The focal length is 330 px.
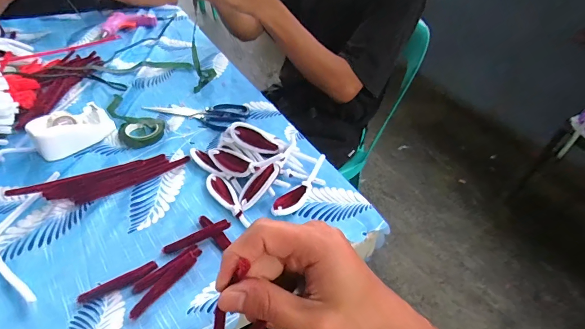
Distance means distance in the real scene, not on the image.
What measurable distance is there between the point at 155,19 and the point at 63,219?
631 mm

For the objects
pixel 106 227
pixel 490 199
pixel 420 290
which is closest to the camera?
pixel 106 227

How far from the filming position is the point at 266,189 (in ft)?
1.41

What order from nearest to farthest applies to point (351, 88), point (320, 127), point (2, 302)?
point (2, 302) < point (351, 88) < point (320, 127)

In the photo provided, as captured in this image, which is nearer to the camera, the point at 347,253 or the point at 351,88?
the point at 347,253

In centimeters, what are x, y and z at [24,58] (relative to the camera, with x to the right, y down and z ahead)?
(-51.3, -20.2, 64.0)

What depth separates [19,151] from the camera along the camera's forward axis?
0.47 m

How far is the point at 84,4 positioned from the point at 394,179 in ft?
4.51

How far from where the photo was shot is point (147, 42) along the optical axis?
77.0 cm

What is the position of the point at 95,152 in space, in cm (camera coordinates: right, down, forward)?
(-28.1, -1.7, 48.0)

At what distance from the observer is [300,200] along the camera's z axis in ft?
1.45

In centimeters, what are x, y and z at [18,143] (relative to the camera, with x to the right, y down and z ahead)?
(-39.4, -3.0, 48.4)

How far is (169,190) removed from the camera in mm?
442

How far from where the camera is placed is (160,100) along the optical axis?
603 millimetres

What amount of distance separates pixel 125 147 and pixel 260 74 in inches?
70.67

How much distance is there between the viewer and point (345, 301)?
8.06 inches

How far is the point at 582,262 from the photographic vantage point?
125.4cm

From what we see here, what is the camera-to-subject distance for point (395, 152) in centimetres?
164.5

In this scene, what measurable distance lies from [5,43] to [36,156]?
0.34m

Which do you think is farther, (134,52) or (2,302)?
(134,52)

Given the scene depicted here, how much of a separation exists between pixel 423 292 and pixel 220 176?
0.99 meters

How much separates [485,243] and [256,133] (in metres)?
1.20

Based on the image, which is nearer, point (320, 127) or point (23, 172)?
point (23, 172)
